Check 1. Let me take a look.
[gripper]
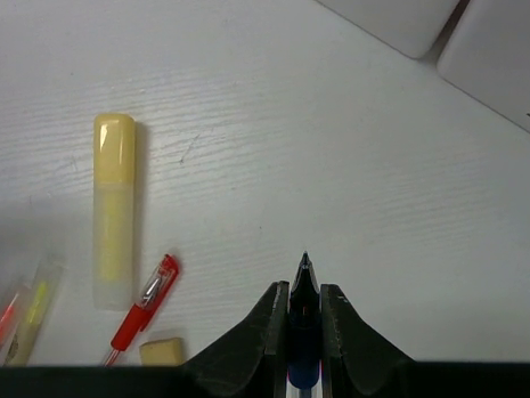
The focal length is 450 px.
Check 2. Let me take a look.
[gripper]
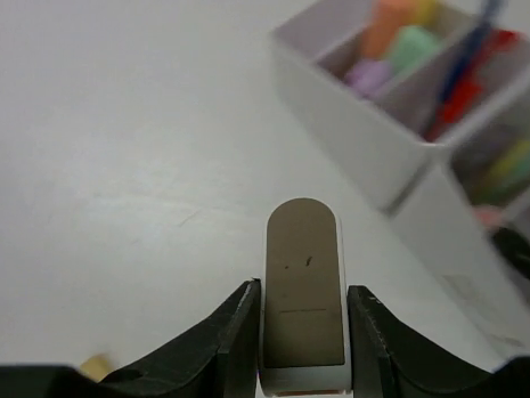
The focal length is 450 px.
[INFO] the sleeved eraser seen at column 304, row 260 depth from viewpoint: 14.3 cm.
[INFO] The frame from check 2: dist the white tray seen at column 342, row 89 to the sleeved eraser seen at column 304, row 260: 15.5 cm.
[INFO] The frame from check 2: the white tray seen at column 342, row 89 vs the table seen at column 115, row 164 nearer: The white tray.
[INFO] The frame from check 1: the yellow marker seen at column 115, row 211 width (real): 2.3 cm.
